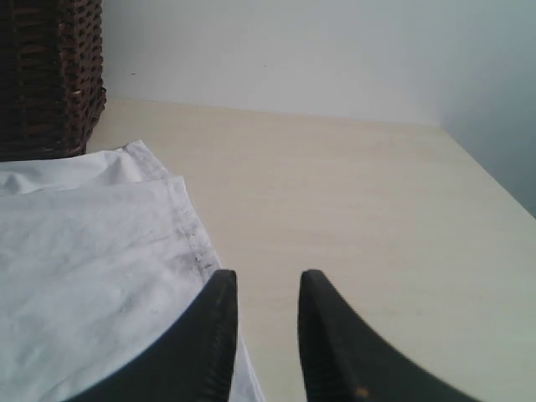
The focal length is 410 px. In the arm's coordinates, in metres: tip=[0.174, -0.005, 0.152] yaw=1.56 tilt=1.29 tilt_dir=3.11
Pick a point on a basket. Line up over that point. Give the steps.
Basket: at (51, 74)
Spot straight below the gripper: below the image
Offset right in the image ≈ -0.203 m
Offset up in the image ≈ 0.320 m
Image right, in the arm's axes = (cos(yaw), sin(yaw)) = (cos(1.56), sin(1.56)) = (0.011, 1.000)
Image up, in the arm's axes = (-sin(yaw), cos(yaw)) = (-1.000, 0.011)
Move = offset right × image right + offset up × image up = -0.203 × (0.011, 1.000) + 0.320 × (-1.000, 0.011) = (-0.322, -0.199) m
New position = tip + move = (0.174, -0.005) + (-0.322, -0.199) = (-0.148, -0.204) m
Length of the move = √((-0.322)² + (-0.199)²) = 0.379 m
Already lined up (within 0.02 m)? 0.379 ≥ 0.02, so no
